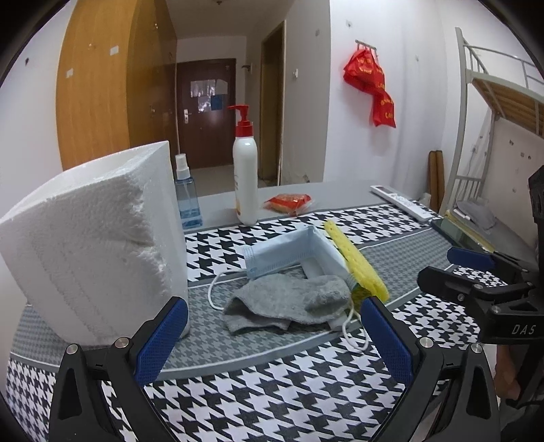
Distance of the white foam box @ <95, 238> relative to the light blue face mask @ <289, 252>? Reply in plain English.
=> The 3D distance between the light blue face mask @ <289, 252> and the white foam box @ <95, 238> comes to 19.7 cm.
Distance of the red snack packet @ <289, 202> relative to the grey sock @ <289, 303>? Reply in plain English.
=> The 3D distance between the grey sock @ <289, 303> and the red snack packet @ <289, 202> comes to 23.1 cm.
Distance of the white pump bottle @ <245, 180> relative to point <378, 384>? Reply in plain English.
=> The 3D distance between point <378, 384> and the white pump bottle @ <245, 180> comes to 31.4 cm.
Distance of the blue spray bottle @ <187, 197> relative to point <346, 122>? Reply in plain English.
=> The 3D distance between point <346, 122> and the blue spray bottle @ <187, 197> comes to 131.7 cm.
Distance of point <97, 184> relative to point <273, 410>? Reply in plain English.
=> The 3D distance between point <273, 410> and point <97, 184> comes to 19.7 cm.
